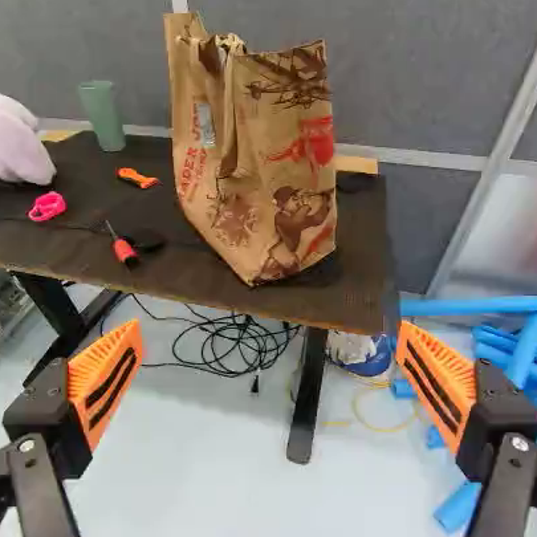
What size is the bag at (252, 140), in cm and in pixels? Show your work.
Actual size ≈ 29.8 cm
Opposite edges: (247, 52), (261, 281)
Size in pixels = √((261 − 247)² + (281 − 52)²) = 229 px
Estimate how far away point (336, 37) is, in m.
0.732
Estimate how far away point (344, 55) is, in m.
0.751
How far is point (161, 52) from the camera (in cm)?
84.0
